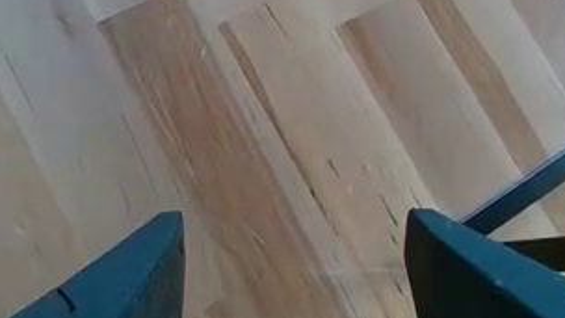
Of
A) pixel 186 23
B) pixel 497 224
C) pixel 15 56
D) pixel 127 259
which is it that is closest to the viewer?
pixel 127 259

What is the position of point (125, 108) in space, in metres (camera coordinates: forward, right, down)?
(0.229, -0.061, -0.019)

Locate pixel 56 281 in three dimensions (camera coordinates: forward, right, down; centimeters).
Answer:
(21.2, -8.1, 4.4)

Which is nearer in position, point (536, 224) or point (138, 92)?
point (138, 92)

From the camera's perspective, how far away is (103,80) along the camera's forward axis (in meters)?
0.229

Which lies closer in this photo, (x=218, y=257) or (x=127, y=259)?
(x=127, y=259)

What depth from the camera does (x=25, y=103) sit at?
22.0cm

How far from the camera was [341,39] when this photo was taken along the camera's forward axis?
0.259 m

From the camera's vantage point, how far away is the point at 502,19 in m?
0.284

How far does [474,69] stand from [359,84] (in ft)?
0.187

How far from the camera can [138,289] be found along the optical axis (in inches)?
2.89

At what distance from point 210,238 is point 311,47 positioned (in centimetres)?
9.1

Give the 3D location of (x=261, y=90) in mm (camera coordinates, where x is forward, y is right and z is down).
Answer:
(246, -9, -28)

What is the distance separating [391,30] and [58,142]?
14.8 centimetres

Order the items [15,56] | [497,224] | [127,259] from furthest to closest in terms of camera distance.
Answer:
[497,224] > [15,56] > [127,259]

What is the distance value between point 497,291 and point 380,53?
19.7 cm

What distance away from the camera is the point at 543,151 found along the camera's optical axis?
276mm

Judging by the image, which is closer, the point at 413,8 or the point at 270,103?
the point at 270,103

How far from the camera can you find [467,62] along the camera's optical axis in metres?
0.274

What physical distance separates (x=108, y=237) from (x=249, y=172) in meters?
0.059

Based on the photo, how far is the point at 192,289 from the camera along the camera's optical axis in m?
0.224

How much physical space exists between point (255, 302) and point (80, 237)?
2.73 inches

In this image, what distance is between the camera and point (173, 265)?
91 mm
